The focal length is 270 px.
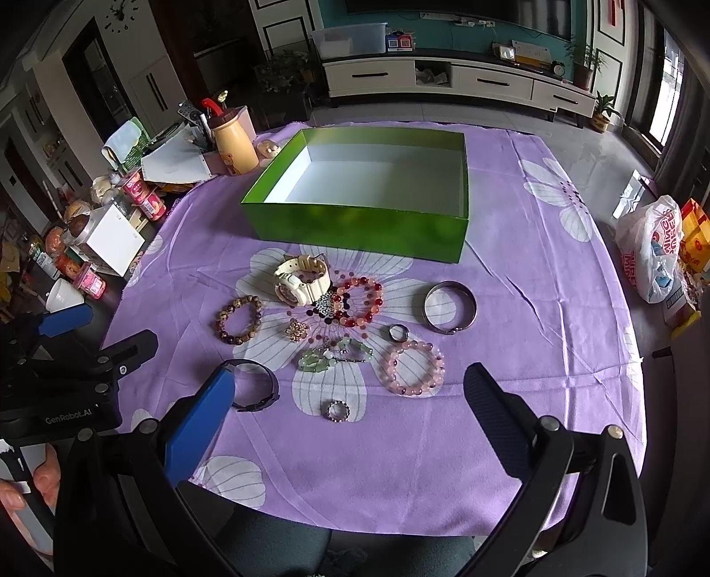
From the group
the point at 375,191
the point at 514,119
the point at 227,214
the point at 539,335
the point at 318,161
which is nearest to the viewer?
the point at 539,335

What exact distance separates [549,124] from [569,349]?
80.89 inches

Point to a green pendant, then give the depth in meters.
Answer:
(326, 357), 0.272 meters

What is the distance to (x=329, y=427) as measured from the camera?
0.772 feet

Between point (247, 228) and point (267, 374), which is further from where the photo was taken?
point (247, 228)

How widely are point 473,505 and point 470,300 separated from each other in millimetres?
215

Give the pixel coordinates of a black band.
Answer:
(252, 384)

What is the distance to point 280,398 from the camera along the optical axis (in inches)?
10.12

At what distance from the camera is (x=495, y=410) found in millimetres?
78

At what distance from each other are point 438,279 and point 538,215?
0.685 feet

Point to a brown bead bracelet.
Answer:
(237, 320)

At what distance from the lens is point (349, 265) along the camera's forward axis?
332 millimetres

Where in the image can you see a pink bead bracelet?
(415, 365)

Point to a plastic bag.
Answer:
(650, 250)

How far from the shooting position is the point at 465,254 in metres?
0.314

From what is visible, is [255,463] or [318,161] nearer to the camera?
[255,463]

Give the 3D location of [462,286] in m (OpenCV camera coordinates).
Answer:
(0.123, -0.003, 0.283)

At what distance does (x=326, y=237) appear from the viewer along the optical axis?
1.096 feet

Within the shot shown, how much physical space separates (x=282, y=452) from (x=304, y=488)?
0.141 feet

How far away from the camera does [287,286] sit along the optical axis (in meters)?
0.282

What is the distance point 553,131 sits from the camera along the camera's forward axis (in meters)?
1.264

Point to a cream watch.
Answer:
(301, 279)

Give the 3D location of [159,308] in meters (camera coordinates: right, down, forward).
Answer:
(-0.293, 0.029, 0.345)
